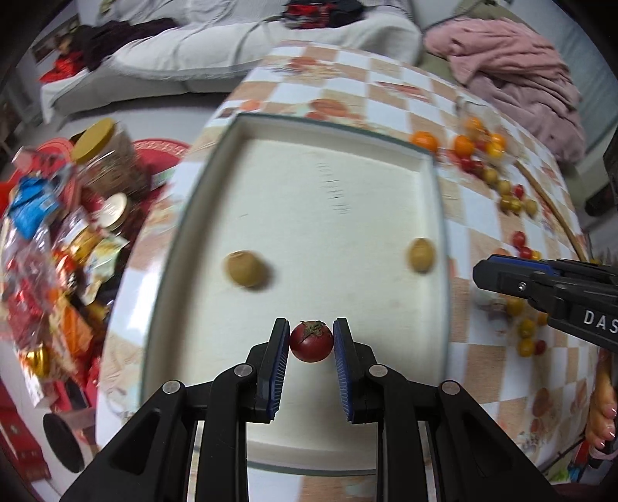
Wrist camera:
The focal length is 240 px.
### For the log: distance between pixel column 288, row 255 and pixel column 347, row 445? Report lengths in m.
about 0.160 m

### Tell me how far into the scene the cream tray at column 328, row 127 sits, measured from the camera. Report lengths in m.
about 0.213 m

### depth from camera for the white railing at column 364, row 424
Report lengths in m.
not in the image

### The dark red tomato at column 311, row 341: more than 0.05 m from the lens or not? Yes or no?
yes

